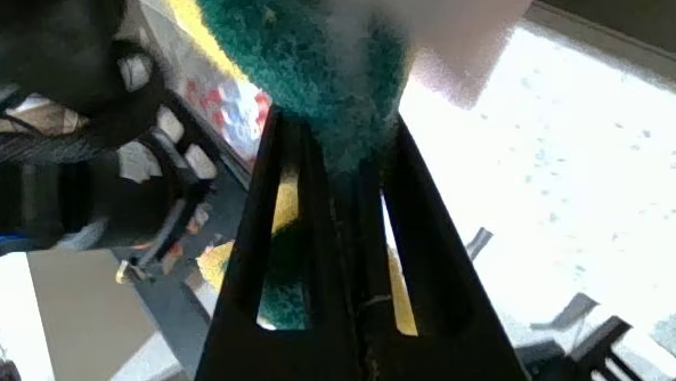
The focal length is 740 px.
farther from lens, the spot at x=197, y=235 or the spot at x=495, y=194 - the spot at x=197, y=235
the spot at x=220, y=225 depth - 0.565 meters
distance the spot at x=495, y=194 to the spot at x=548, y=108 - 0.050 meters
